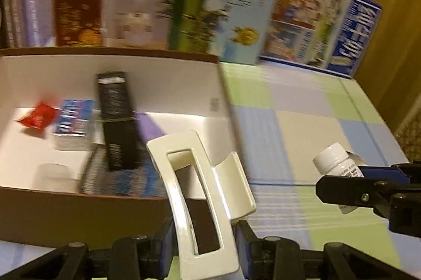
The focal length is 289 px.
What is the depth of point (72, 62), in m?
0.375
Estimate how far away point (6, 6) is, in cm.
110.7
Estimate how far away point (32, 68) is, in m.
0.369
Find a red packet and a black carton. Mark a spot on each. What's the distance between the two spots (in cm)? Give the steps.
Red packet: pixel (37, 115), depth: about 38.2 cm
Black carton: pixel (117, 127), depth: about 31.4 cm
Gap in the image plane: about 16.0 cm
Depth gap = 38.2 - 31.4 = 6.8 cm
Distance = sqrt(gap in the image plane^2 + depth gap^2) = sqrt(16.0^2 + 6.8^2) = 17.4 cm
